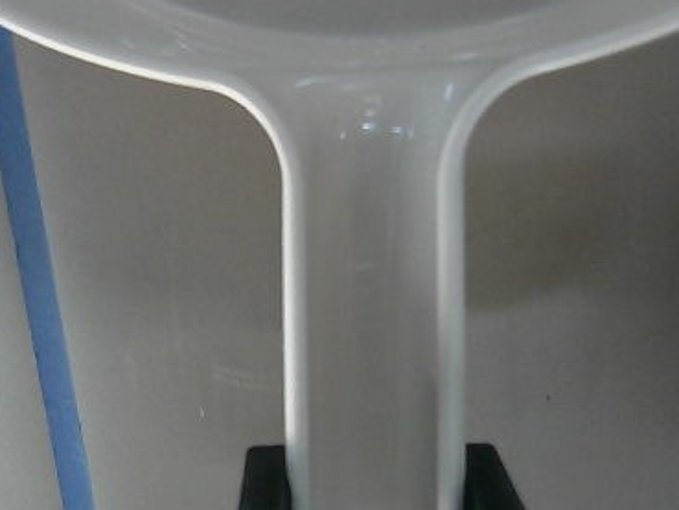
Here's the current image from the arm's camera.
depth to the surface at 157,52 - 17.5 cm.
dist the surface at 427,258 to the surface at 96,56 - 7.2 cm.
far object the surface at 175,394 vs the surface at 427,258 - The surface at 175,394.
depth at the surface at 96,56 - 16.1 cm.
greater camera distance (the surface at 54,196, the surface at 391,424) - The surface at 54,196.
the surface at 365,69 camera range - 15.8 cm.
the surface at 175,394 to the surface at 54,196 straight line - 6.3 cm.
